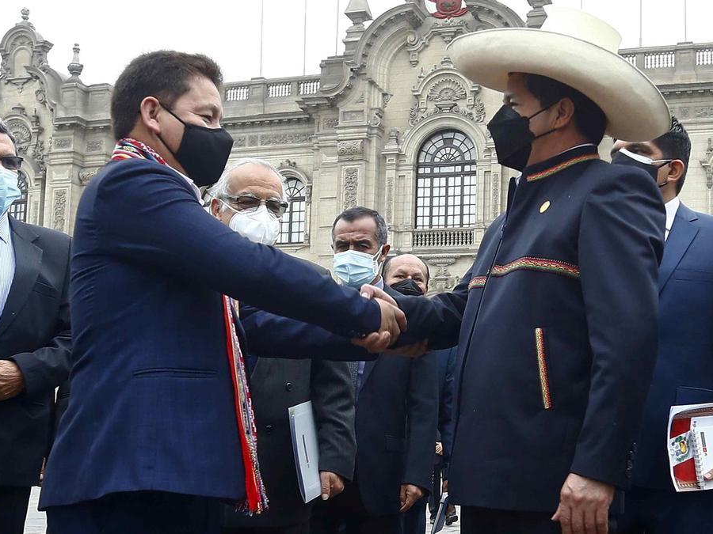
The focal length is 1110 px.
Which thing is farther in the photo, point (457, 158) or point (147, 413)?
point (457, 158)

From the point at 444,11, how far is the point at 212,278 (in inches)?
1140

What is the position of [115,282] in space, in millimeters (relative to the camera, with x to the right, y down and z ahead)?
(-759, 47, 3489)

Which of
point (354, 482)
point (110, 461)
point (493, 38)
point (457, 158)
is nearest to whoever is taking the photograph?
point (110, 461)

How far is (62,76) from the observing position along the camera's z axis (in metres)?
36.9

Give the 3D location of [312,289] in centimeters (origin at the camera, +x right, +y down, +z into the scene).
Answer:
(-14, 7, 357)

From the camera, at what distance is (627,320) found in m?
3.53

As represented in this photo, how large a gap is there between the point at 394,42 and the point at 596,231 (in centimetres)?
2931

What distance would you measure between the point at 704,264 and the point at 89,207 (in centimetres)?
259

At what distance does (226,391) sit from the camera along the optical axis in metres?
3.53

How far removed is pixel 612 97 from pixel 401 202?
27637 millimetres

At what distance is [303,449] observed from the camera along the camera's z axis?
5.16m

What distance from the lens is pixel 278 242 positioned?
3231cm

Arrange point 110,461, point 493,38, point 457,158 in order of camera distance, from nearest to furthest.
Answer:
point 110,461 → point 493,38 → point 457,158

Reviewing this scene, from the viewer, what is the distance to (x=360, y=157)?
103 ft

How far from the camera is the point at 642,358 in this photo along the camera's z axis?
354 centimetres

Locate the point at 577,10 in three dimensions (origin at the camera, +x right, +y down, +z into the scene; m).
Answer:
(0.80, -0.93, 4.05)

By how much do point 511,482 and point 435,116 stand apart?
28209mm

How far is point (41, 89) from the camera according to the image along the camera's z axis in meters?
36.1

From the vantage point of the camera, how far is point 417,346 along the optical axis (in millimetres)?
4348

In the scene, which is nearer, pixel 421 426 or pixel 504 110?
pixel 504 110

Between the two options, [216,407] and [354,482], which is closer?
[216,407]

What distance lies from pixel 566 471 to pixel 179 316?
1.35m
